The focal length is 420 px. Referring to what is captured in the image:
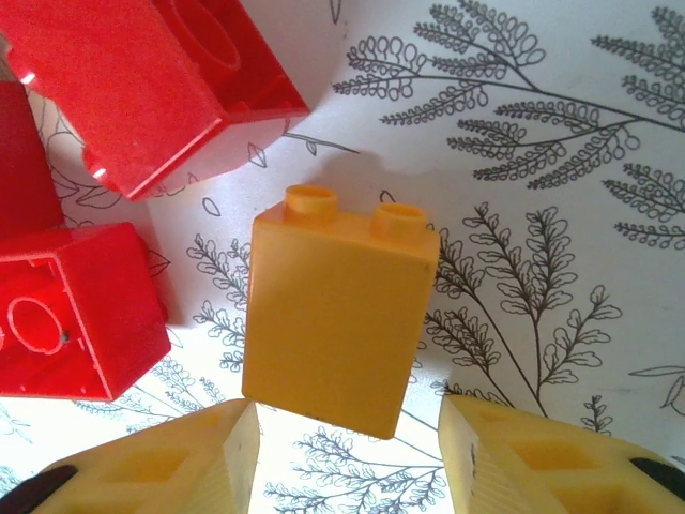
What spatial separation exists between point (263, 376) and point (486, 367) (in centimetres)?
4.5

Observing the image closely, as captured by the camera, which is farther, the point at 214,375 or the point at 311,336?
the point at 214,375

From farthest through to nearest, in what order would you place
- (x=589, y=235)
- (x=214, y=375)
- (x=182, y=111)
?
(x=214, y=375), (x=589, y=235), (x=182, y=111)

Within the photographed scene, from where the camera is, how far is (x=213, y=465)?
65 mm

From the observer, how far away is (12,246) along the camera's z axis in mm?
79

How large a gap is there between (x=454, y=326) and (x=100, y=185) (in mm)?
83

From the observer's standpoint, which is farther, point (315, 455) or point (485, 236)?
point (315, 455)

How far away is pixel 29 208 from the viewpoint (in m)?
0.090

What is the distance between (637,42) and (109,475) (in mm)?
102

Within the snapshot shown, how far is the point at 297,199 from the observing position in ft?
0.230

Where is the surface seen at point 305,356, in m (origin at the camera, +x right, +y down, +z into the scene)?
(-0.007, 0.018, 0.074)

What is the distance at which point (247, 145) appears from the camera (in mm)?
67

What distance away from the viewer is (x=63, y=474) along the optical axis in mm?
61

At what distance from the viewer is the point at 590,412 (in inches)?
3.30

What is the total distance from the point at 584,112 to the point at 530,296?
3.3 centimetres

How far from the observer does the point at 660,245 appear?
2.77 inches

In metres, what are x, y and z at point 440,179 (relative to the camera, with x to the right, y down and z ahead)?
(0.017, -0.014, 0.075)

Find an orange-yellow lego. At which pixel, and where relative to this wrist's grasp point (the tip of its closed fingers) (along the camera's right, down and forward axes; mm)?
(338, 316), offset (-2, -26, -23)
